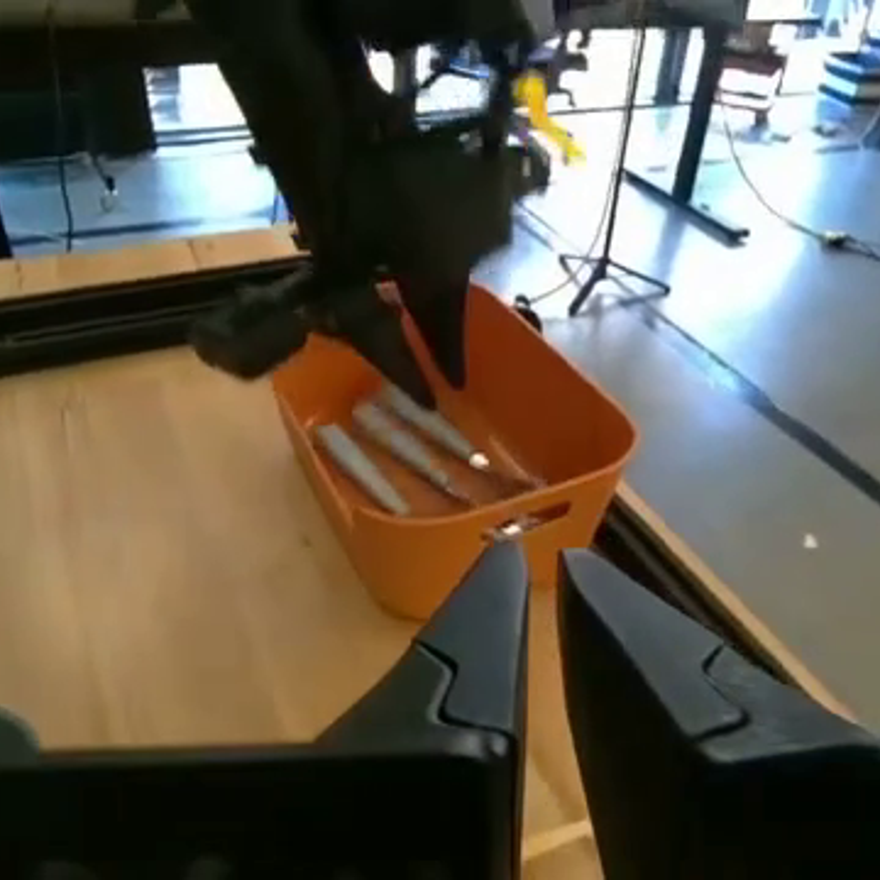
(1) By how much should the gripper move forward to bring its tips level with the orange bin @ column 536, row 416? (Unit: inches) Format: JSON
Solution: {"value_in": 13.1}
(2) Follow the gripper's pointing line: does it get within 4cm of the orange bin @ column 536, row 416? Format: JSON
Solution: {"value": false}
